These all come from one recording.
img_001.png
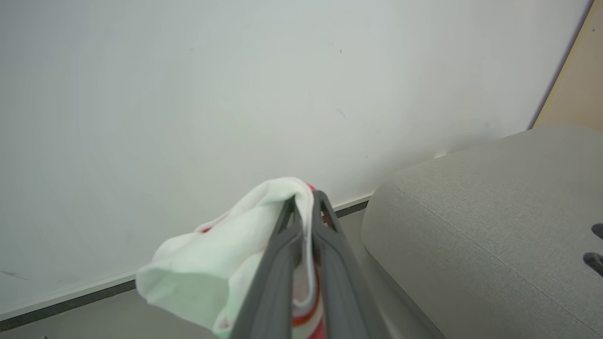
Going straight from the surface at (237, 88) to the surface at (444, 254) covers 22.7 inches.
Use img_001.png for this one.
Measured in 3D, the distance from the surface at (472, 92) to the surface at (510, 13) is 11.2 inches.
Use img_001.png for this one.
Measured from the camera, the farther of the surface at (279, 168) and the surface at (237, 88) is the surface at (279, 168).
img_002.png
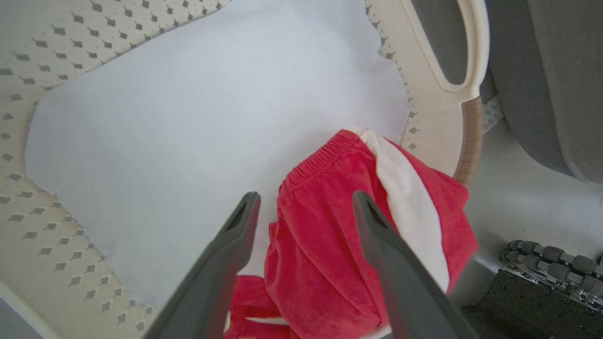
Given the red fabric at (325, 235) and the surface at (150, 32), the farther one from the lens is the surface at (150, 32).
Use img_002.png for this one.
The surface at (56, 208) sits 6.0 inches from the camera.
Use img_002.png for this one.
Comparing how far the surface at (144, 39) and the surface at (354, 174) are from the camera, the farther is the surface at (144, 39).
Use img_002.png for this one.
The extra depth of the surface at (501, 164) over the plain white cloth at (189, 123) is 6.9 inches.
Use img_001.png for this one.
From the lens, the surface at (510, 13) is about 30.6 inches away.
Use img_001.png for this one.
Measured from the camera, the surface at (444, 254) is 17.9 inches away.
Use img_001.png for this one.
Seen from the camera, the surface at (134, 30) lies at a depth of 16.2 inches.
